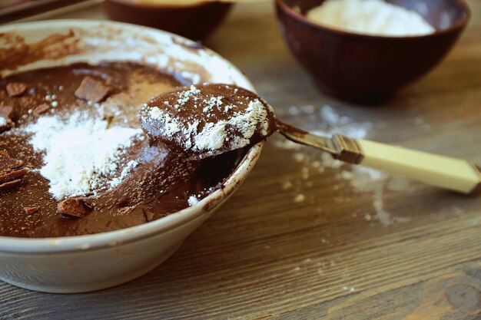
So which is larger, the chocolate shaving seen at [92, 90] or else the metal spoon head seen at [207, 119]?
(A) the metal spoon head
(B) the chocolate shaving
A
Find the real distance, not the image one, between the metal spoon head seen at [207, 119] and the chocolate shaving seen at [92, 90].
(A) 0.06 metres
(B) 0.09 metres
B
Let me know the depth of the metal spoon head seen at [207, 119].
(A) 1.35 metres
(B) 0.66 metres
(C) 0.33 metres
C
